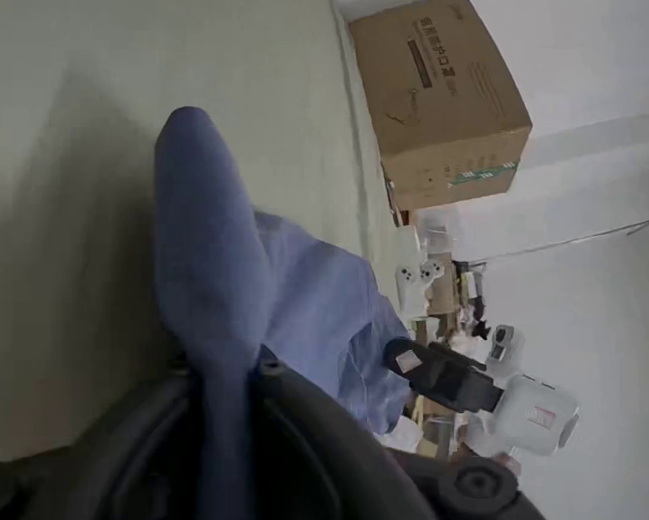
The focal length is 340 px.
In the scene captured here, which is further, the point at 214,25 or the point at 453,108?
the point at 453,108

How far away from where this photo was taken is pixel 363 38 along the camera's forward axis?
3.535 ft

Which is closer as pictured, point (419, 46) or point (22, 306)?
point (22, 306)

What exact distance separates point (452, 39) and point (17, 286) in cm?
127.8

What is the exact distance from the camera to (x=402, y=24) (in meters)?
1.04

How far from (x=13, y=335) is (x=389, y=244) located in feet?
2.63

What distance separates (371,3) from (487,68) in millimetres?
489

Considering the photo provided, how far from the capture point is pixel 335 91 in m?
0.50

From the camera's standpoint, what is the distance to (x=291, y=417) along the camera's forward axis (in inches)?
3.02

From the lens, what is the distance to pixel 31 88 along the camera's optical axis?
65 mm

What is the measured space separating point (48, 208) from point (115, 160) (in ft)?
0.11

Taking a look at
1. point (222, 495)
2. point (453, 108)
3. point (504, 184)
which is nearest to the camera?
point (222, 495)

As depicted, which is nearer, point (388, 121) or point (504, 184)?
point (388, 121)

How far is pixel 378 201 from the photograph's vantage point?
718mm

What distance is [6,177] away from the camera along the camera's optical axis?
0.06m

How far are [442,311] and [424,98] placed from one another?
1.38 metres

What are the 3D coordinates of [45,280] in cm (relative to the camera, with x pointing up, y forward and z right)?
(-0.9, 7.3, -7.5)

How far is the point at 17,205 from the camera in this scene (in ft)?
0.21

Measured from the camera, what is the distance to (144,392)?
3.00 inches

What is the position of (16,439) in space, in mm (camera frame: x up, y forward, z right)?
(-53, 58, -75)

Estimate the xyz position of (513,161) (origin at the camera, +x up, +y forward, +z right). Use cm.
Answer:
(30.0, 106.9, 67.0)

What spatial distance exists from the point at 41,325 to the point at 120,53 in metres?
0.11

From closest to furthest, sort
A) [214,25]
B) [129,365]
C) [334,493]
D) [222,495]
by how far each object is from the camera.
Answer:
[334,493] → [222,495] → [129,365] → [214,25]
